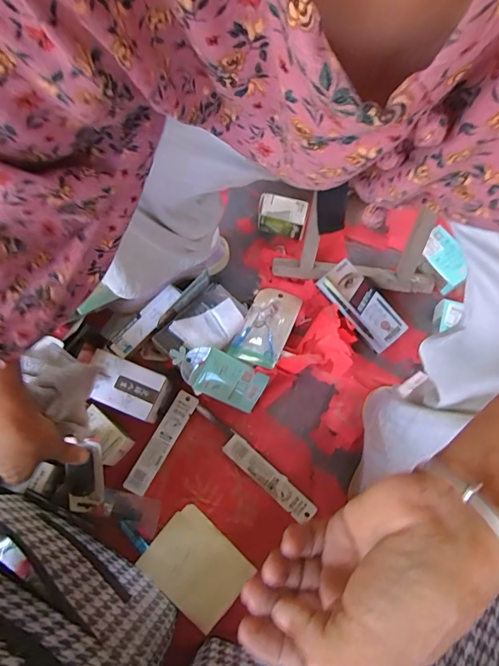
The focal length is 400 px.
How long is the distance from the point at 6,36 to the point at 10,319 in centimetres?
18.3

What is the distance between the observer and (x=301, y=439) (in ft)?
2.12

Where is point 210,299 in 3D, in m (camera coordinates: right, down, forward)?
(-0.065, -0.056, 0.669)

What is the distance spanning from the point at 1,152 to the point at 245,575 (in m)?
0.59

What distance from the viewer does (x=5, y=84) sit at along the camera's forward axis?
187mm

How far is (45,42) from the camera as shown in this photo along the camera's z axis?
0.557 ft

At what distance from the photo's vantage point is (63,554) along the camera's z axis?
0.46 meters

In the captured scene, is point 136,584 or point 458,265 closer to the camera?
point 136,584

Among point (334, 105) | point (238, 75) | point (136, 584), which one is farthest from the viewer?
point (136, 584)

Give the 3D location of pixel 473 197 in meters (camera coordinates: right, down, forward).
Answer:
(0.127, -0.077, 0.227)

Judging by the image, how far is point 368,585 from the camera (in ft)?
0.54

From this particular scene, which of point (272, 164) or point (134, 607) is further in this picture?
point (134, 607)

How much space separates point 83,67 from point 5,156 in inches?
3.06

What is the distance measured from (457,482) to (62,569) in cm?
45.2

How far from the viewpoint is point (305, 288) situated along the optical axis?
0.72 meters

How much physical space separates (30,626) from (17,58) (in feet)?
1.42

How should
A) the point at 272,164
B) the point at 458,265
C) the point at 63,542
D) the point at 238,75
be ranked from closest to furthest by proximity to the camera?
the point at 238,75, the point at 272,164, the point at 63,542, the point at 458,265

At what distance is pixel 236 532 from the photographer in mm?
606

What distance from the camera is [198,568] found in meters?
0.58

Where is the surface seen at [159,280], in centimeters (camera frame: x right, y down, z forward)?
(-14.3, -8.3, 63.5)

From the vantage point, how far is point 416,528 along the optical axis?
0.17 meters

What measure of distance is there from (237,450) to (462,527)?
1.620 ft

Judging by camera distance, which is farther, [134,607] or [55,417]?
[134,607]
